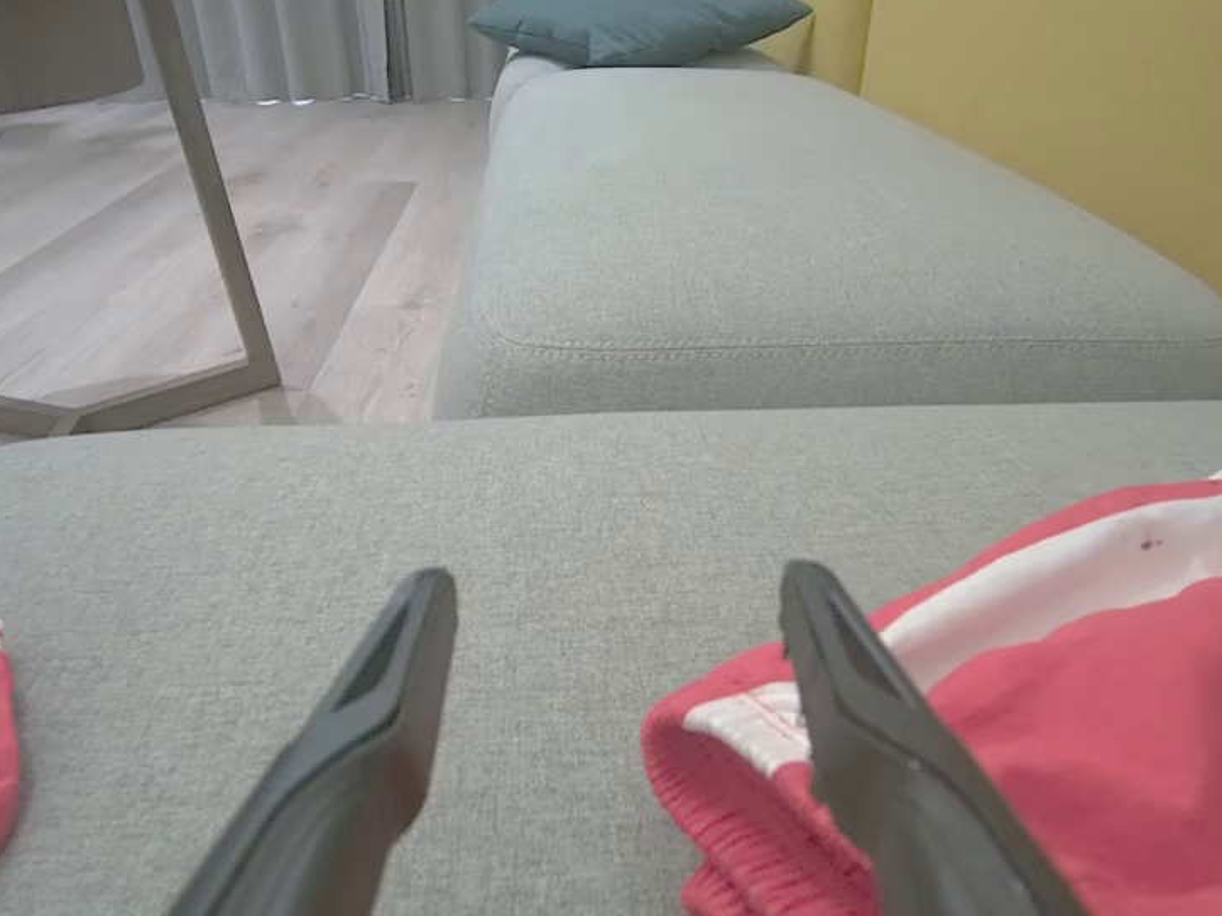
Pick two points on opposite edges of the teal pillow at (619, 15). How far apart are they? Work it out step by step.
True size ≈ 63.9 cm
Edge pixels: (475, 15), (807, 15)
Size in the image = 807 − 475 = 332 px
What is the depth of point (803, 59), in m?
1.625
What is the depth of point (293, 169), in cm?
230.8
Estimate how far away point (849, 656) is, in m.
0.086
